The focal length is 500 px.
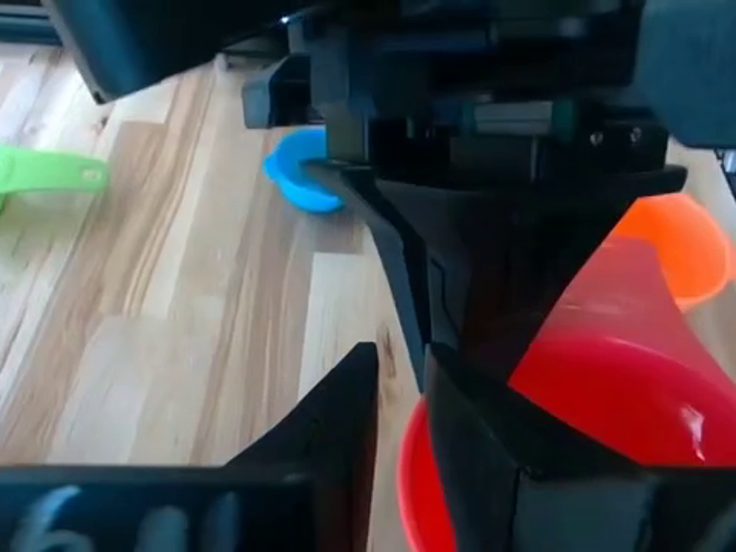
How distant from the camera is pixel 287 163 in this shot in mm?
341

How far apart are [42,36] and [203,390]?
1.242 feet

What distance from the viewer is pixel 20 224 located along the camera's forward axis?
343mm

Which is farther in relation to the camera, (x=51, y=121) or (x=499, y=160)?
(x=51, y=121)

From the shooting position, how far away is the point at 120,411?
0.918 ft

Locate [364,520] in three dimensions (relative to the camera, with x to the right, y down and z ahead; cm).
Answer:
(-0.1, 3.7, 7.5)

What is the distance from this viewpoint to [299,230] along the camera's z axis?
35.1 centimetres

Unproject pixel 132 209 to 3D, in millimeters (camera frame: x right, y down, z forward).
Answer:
(-170, -48, 355)

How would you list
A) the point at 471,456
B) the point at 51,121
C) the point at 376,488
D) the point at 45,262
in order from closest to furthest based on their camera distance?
1. the point at 471,456
2. the point at 376,488
3. the point at 45,262
4. the point at 51,121

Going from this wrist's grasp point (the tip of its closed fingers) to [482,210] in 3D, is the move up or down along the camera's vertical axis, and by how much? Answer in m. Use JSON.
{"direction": "up", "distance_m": 0.033}

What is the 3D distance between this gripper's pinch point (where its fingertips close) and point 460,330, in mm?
15

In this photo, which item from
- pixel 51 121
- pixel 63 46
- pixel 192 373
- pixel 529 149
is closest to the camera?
pixel 529 149

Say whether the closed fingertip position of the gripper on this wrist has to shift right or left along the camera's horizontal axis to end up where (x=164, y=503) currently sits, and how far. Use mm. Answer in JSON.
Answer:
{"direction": "left", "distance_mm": 23}

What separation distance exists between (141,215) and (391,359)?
205 mm

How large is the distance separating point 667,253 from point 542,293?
23.9 cm

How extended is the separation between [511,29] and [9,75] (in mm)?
492

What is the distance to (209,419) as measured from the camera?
11.03 inches

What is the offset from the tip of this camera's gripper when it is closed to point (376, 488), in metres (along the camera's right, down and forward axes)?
(-0.004, 0.094, 0.157)

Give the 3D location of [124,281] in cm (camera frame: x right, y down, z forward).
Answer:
(-16.0, 0.4, 32.4)

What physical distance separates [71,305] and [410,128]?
0.283 meters

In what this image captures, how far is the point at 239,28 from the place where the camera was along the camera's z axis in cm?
9.1

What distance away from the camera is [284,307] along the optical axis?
12.58 inches

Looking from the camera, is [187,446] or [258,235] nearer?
[187,446]

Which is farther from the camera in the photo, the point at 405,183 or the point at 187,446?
the point at 187,446

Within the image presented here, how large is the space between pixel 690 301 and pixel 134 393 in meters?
0.318

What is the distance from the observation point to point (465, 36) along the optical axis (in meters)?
0.094

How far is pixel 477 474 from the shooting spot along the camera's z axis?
73mm
